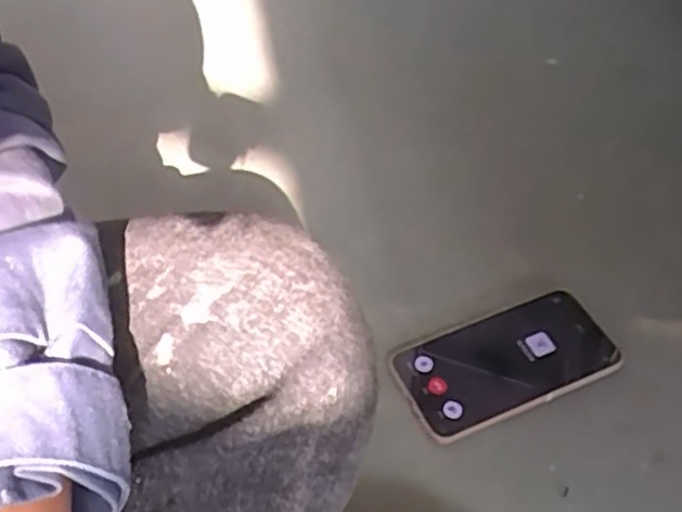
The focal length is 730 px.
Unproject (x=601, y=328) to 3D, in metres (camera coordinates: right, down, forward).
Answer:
(0.198, 0.055, 0.562)

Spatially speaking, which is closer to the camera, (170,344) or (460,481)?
(170,344)

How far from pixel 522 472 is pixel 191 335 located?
0.30m

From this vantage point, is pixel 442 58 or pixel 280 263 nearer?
pixel 280 263

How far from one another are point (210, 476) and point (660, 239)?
1.720ft

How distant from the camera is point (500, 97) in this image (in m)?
1.17

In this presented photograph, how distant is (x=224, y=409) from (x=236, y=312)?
0.04 meters

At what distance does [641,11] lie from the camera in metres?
0.84

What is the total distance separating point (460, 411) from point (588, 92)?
26.48 inches

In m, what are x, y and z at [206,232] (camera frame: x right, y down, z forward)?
(-0.056, -0.010, 0.298)

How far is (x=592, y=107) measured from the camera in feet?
3.38

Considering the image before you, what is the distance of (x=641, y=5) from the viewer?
83.7 cm

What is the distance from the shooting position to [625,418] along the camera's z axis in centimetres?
51.1

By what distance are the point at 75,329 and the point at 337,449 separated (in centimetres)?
11.7

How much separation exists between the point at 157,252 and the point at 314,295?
6.7 centimetres

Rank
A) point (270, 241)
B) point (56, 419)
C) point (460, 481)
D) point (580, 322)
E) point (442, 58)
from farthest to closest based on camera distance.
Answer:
point (442, 58) > point (580, 322) > point (460, 481) > point (270, 241) > point (56, 419)

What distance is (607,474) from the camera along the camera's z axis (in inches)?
19.20

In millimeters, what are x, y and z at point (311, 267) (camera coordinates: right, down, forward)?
(-12, 5, 287)

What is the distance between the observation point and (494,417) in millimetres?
503

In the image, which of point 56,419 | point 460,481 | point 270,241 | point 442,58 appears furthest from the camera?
point 442,58

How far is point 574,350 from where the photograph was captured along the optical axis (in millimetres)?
531

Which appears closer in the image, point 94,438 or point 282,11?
point 94,438

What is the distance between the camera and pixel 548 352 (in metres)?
0.54
